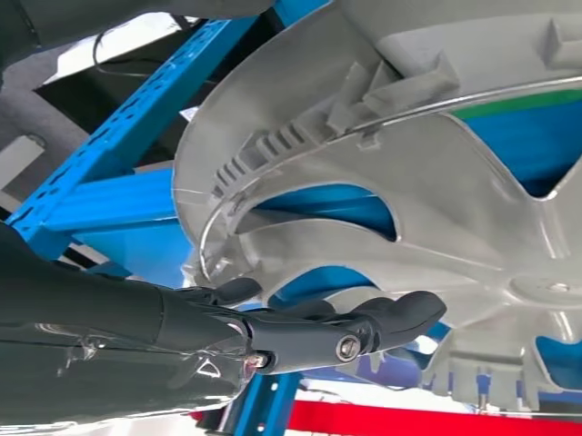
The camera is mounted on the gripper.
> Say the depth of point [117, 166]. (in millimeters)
About 346 mm.
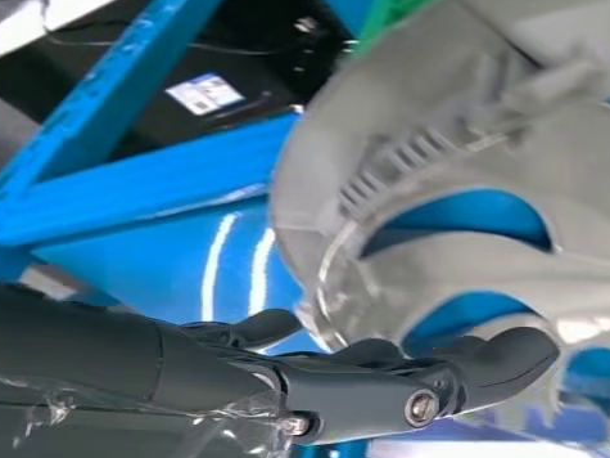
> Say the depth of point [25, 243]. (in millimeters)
About 326 mm.
